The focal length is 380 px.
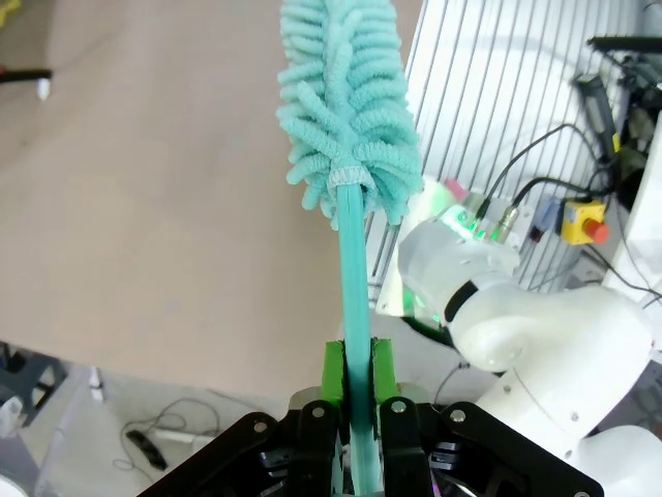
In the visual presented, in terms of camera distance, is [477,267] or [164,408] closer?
[477,267]

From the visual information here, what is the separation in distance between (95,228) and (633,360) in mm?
582

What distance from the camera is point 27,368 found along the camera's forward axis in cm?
119.1

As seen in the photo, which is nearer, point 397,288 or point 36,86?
point 36,86

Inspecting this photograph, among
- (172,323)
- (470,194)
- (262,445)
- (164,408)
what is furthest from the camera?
(164,408)

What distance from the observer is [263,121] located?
365mm

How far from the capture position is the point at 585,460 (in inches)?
10.91

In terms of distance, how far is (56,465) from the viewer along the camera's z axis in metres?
1.844

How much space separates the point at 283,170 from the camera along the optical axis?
38.9 centimetres

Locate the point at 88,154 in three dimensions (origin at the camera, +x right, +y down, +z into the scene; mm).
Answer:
(-275, -112, 347)

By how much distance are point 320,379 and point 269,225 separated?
243mm

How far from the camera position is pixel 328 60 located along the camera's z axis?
0.133 meters

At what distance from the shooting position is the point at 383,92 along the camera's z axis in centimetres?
13.5

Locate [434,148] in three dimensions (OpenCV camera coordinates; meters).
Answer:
(0.151, -0.160, 0.536)

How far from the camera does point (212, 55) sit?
12.89 inches

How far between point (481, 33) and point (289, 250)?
43.1cm

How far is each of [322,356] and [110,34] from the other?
479 millimetres

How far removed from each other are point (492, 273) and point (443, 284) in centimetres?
6.7

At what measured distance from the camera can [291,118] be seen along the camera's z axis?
0.138 metres

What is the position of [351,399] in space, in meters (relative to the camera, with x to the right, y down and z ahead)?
(0.006, 0.051, 0.126)

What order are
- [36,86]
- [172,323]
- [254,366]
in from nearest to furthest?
[36,86] < [172,323] < [254,366]

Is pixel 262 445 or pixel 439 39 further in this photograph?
pixel 439 39

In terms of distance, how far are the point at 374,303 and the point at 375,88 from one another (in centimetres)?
52.5
